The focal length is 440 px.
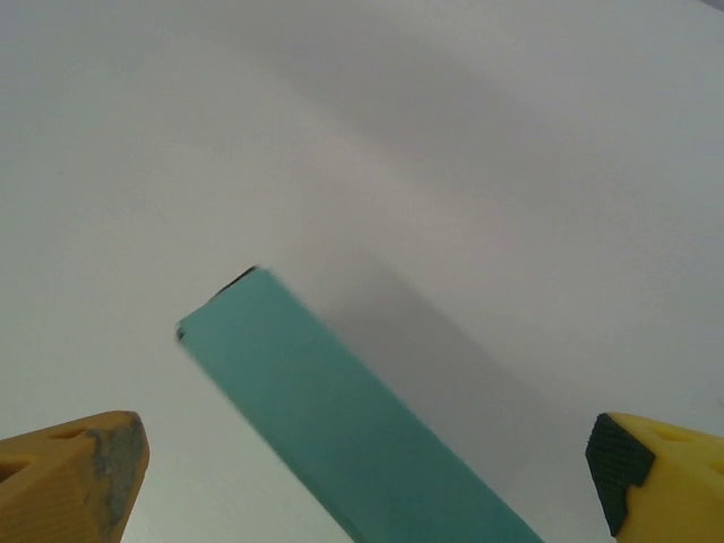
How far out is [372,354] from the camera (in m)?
0.269

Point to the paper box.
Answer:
(328, 396)

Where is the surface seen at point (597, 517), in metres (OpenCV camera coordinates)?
(0.125, 0.132, 0.234)

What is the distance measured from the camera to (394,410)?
157mm

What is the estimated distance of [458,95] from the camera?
35.0cm

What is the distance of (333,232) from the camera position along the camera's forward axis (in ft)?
0.992

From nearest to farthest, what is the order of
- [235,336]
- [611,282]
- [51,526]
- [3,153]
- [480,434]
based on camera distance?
[51,526], [235,336], [480,434], [611,282], [3,153]

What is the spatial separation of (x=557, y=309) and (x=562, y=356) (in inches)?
1.20

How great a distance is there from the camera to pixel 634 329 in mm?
274

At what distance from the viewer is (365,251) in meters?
0.296

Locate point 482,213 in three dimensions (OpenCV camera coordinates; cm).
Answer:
(8.2, -4.0, 30.7)

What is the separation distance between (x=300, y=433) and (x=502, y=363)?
15.6cm

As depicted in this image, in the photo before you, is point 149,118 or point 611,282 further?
point 149,118

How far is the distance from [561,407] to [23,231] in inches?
14.63

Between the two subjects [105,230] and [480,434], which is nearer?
[480,434]

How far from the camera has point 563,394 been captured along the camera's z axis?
0.259 metres

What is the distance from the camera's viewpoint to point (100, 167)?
32.5 centimetres

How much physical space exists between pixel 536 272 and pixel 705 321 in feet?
0.352
